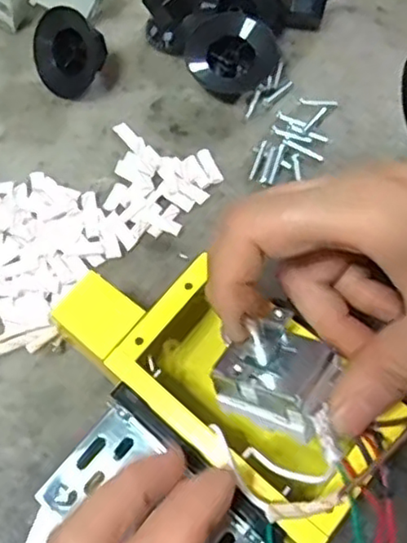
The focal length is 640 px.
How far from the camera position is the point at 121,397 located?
240mm

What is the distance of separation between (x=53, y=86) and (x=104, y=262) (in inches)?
4.64

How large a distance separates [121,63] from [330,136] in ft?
0.417

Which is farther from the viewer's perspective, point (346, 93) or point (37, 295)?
point (346, 93)

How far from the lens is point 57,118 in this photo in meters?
0.347

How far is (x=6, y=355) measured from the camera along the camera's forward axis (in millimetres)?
287

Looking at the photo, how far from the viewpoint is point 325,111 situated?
0.352 m

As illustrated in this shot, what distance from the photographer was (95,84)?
0.359m

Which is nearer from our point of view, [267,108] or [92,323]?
[92,323]

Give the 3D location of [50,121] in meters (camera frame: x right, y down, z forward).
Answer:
(-0.086, -0.084, 0.346)

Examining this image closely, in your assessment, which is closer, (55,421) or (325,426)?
(325,426)

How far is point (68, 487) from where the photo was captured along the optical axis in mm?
242

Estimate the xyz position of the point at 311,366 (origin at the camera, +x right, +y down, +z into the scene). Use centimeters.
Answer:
(3.6, 3.1, 22.6)

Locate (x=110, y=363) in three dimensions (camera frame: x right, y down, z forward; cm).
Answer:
(-3.6, 3.5, 24.7)

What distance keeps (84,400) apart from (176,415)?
58 mm

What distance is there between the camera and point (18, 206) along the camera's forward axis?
31.3 centimetres

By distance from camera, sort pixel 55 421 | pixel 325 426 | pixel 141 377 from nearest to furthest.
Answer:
pixel 325 426
pixel 141 377
pixel 55 421

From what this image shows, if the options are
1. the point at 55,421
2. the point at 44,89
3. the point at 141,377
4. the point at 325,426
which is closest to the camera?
the point at 325,426

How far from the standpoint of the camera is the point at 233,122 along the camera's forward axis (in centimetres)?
35.2

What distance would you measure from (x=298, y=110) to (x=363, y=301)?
143 mm

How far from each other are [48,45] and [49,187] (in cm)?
9.1

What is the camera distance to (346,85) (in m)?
0.366

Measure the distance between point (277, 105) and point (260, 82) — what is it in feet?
0.053
